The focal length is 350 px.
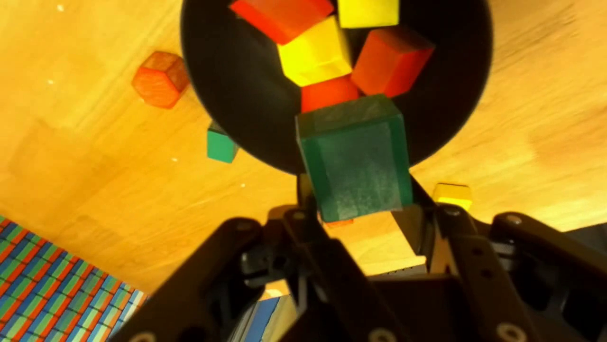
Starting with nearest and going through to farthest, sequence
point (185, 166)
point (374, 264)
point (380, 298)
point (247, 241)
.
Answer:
point (380, 298)
point (247, 241)
point (185, 166)
point (374, 264)

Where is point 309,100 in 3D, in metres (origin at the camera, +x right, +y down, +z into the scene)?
(0.004, -0.050, 0.239)

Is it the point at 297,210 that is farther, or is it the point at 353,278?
the point at 297,210

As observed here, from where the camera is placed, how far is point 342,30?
21.6 cm

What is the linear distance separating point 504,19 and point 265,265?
21.7cm

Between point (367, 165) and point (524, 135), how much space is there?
206 millimetres

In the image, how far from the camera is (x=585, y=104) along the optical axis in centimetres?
24.9

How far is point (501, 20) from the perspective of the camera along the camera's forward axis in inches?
8.76

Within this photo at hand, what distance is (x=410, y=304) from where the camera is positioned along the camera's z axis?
0.280ft

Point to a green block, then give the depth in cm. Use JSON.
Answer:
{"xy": [360, 166], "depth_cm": 13.5}

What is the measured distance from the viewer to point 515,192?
12.42 inches

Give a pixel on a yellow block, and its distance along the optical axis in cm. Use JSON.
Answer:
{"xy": [316, 52], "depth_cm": 21.3}

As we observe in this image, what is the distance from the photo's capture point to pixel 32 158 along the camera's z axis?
0.42 meters

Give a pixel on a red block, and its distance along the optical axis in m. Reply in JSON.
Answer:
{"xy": [391, 61], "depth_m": 0.206}

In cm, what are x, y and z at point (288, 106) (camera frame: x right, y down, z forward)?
(-1.3, -5.2, 27.0)

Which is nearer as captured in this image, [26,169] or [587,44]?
[587,44]

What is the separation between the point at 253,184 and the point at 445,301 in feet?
1.00

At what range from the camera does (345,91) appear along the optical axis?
9.08 inches

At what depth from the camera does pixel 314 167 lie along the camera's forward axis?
5.29 inches
